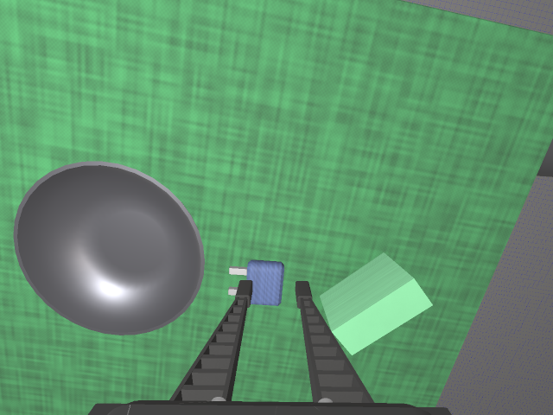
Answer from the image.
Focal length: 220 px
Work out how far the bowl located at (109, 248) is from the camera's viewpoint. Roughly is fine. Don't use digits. Twenty-one centimetres
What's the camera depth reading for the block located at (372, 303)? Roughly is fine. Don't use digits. Seventeen centimetres
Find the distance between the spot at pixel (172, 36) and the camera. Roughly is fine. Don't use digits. Seventeen centimetres
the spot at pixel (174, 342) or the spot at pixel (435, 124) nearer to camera The spot at pixel (435, 124)
